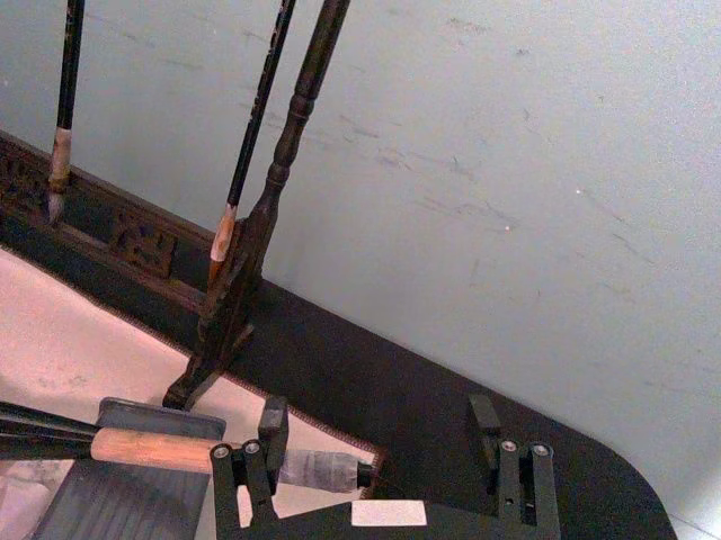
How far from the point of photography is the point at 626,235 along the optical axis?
371 millimetres

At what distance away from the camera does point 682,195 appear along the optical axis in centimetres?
35.0

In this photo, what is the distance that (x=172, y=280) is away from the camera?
1.017 ft

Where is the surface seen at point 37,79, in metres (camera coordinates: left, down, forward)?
(0.343, -0.205, 0.471)

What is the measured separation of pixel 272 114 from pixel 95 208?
177mm

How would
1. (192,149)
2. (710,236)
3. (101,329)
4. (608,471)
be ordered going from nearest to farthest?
(101,329)
(710,236)
(608,471)
(192,149)

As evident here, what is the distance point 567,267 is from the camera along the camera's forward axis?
393 millimetres

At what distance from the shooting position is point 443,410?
389mm

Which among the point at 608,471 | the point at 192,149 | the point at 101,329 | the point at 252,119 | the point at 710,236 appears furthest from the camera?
the point at 192,149

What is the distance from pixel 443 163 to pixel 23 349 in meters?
0.344

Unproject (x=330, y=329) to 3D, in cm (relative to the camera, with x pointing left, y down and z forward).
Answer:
(2.7, 5.8, 43.7)

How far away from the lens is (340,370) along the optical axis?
388 mm

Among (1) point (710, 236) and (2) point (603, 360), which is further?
(2) point (603, 360)

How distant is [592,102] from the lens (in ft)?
1.130

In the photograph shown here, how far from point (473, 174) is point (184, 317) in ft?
0.902

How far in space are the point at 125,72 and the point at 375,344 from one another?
371mm

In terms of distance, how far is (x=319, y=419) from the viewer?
0.329 m

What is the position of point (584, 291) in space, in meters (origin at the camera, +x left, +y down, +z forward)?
(-0.203, 0.019, 0.396)

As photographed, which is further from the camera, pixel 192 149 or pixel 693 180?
pixel 192 149

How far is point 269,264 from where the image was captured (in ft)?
1.559

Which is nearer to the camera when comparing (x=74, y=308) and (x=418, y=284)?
(x=74, y=308)

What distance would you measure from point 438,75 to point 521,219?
0.465ft

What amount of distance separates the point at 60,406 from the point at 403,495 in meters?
0.223
